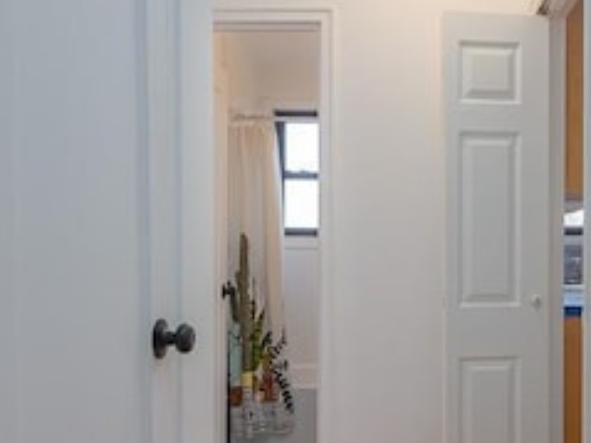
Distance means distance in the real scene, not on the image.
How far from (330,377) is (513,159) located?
3.65 ft

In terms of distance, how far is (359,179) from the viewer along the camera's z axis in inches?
103

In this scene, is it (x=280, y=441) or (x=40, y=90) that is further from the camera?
(x=280, y=441)

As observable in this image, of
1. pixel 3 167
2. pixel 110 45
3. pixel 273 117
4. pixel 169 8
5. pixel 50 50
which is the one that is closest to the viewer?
pixel 3 167

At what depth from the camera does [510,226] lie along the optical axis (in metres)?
2.32

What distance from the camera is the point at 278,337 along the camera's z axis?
4.84 metres

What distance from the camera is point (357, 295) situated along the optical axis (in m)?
2.59

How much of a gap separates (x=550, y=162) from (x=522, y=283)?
0.48 m

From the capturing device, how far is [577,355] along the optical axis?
2.43 metres

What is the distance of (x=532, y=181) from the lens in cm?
232

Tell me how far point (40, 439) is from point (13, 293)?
0.67 ft

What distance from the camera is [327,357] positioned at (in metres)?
2.57

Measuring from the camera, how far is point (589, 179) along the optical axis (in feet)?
5.16

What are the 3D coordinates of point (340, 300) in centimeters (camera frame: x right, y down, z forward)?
(20, 32, 259)

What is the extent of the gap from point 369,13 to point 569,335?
1.54 metres

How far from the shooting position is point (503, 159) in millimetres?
2336

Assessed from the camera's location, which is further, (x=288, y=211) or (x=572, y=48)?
(x=288, y=211)

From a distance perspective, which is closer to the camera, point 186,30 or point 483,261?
point 186,30

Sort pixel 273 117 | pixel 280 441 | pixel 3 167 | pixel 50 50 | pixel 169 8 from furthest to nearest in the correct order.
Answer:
pixel 273 117 > pixel 280 441 > pixel 169 8 > pixel 50 50 > pixel 3 167

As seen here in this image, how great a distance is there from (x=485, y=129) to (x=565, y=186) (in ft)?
1.53

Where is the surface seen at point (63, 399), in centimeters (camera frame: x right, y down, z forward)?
(-28, 23, 88)

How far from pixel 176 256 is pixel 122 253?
0.27 meters

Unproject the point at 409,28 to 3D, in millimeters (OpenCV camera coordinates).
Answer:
(480, -766, 2613)
